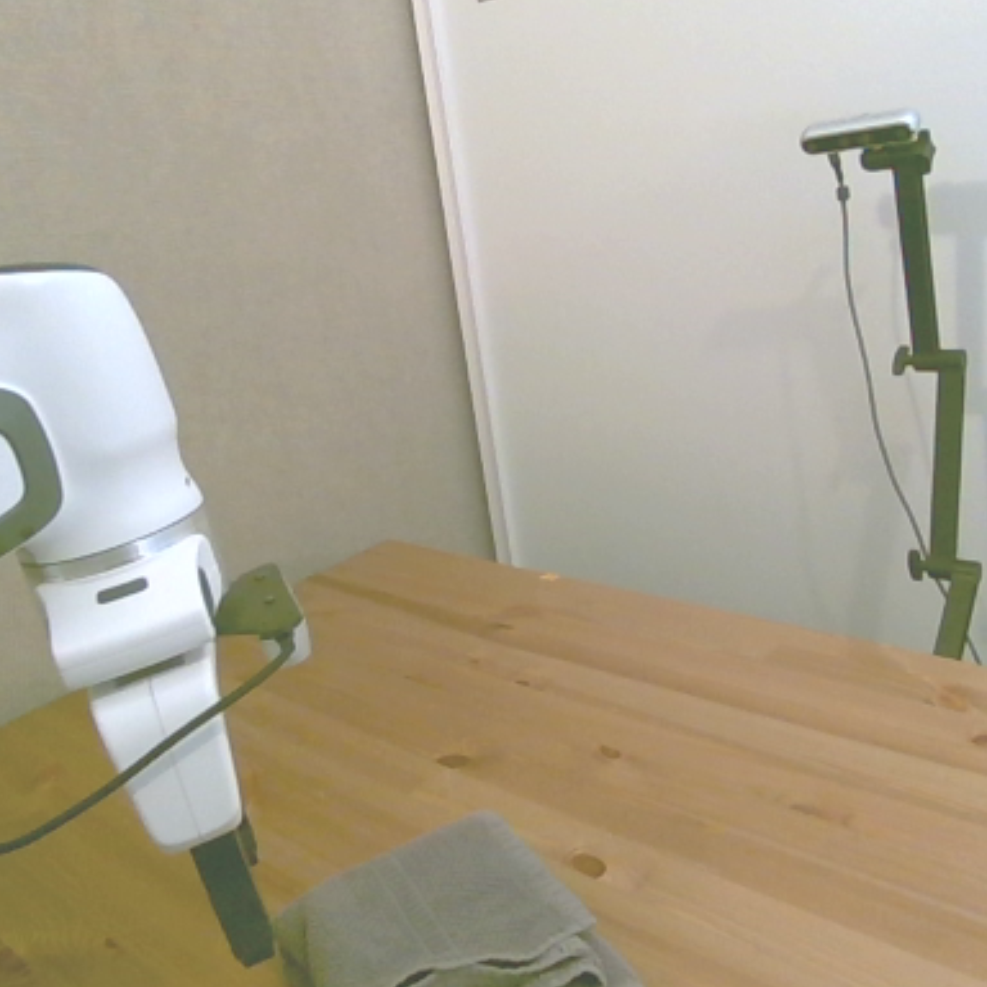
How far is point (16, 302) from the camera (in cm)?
43.5
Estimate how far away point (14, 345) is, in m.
0.434
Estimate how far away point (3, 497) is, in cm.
41.6
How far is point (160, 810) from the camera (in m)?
0.425
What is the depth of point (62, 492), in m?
0.440
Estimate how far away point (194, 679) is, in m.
0.433
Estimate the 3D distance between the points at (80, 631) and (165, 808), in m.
0.082
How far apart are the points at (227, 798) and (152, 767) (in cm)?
3.4
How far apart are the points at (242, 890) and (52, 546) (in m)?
0.188
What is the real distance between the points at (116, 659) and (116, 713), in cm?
2.2
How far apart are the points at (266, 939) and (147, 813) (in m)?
0.124
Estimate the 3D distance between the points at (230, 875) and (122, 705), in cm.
11.7
